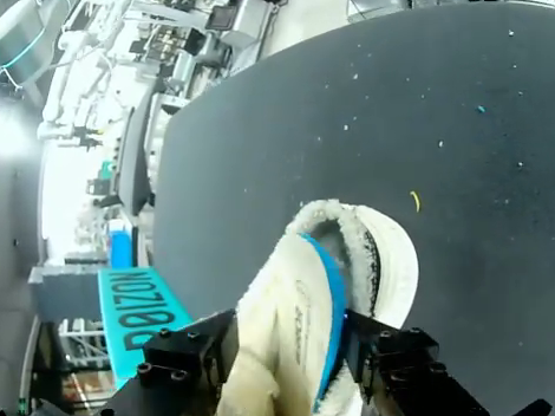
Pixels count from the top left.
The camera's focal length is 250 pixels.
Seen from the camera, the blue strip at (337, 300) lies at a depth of 10 centimetres.
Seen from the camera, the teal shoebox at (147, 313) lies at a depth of 36 centimetres.
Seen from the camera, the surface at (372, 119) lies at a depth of 16 centimetres.
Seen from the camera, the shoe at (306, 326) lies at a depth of 11 centimetres.
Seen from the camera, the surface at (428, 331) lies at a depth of 11 centimetres.
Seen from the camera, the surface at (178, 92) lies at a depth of 272 centimetres.
